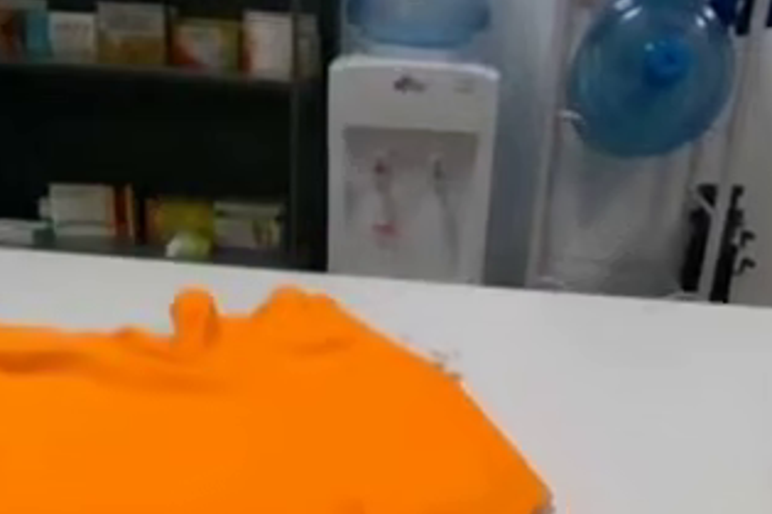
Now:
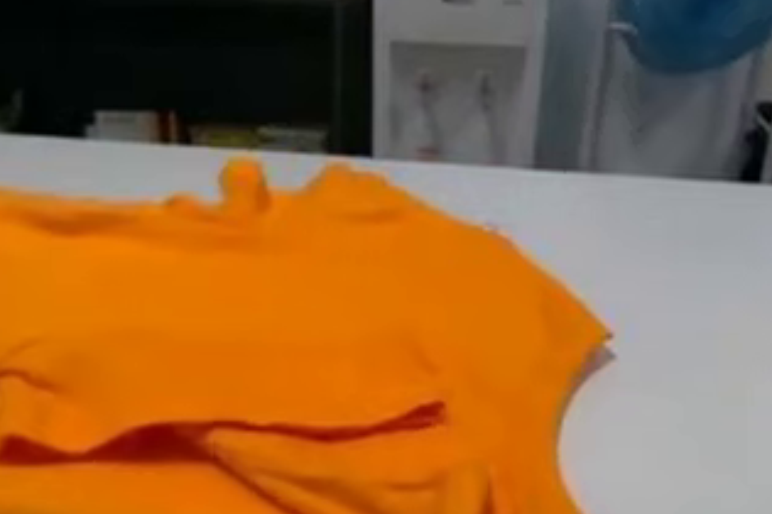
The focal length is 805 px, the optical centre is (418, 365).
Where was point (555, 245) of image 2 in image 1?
[501, 379]
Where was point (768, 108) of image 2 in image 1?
[710, 191]
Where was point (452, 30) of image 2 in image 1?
[405, 116]
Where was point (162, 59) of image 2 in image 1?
[119, 135]
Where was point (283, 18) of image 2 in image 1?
[239, 97]
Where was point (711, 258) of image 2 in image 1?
[651, 391]
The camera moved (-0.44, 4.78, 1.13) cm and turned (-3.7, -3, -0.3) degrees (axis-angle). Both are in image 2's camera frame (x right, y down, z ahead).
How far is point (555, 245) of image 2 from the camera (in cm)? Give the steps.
In image 1: (501, 379)
Lens distortion: small
Without the rotation = (501, 379) rotated by (3.7, 3, 0.3) degrees = (544, 327)
Shift in y = 327 - 245 = 82 px
Pixels from centre = 327 - 365 = -38 px
Depth = (focal length × move down - pixels from centre × move ahead) / shift = (805 × 4.78 - (-38) × 1.13) / 82 = (3847.9 - (-42.94)) / 82 = 3890.84 / 82 = 47.4 cm
